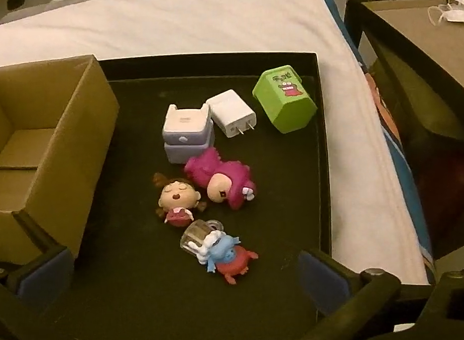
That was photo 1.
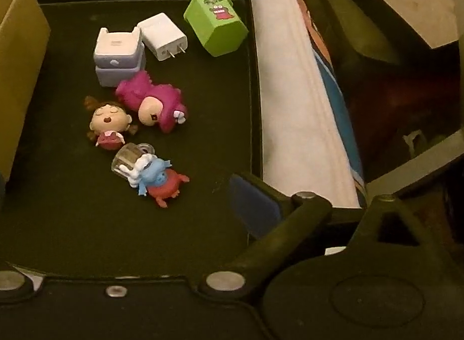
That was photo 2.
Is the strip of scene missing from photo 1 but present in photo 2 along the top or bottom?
bottom
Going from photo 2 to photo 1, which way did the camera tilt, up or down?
up
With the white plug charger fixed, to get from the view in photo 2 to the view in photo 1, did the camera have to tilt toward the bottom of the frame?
no
